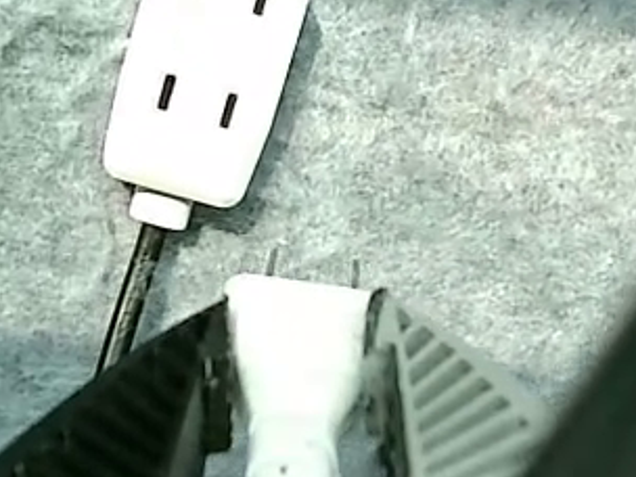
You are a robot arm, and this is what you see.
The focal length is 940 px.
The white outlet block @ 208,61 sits 194 millimeters from the camera.
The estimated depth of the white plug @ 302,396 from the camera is 129 millimeters.
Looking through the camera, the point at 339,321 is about 143 millimeters away.
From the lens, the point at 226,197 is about 202 millimeters away.
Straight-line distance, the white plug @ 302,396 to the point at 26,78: 97 millimeters.
